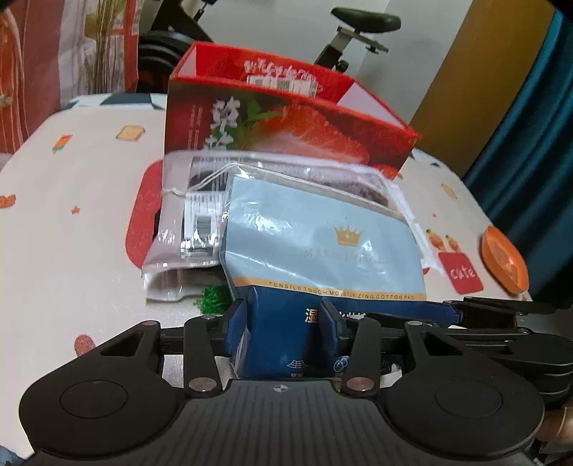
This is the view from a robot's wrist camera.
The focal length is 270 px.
Q: Please compare the exercise bike @ [362, 21] and the patterned tablecloth @ [89, 214] and say which is nearer to the camera. Tell me briefly.
A: The patterned tablecloth, I think.
Q: Checking: how far is the open red strawberry box @ [286, 118] from my camera right now (cm)? Tell me briefly.
A: 26 cm from the camera.
Q: Who is nearer to the camera, the spot at pixel [169, 345] or the blue cotton-pad bag @ [322, 244]? Answer in a sentence.
A: The spot at pixel [169, 345] is closer to the camera.
Q: I want the one farther from the camera, the spot at pixel [202, 277] or the spot at pixel [352, 64]. Answer in a sentence.
A: The spot at pixel [352, 64] is the more distant one.
Q: Give me the range from the camera to the spot at pixel [398, 43]. Give it in cm. Tell me briefly.
A: Depth: 75 cm.
Q: Find the depth of the spot at pixel [77, 285]. Give it in cm. Tell me briefly.
A: 18 cm from the camera.
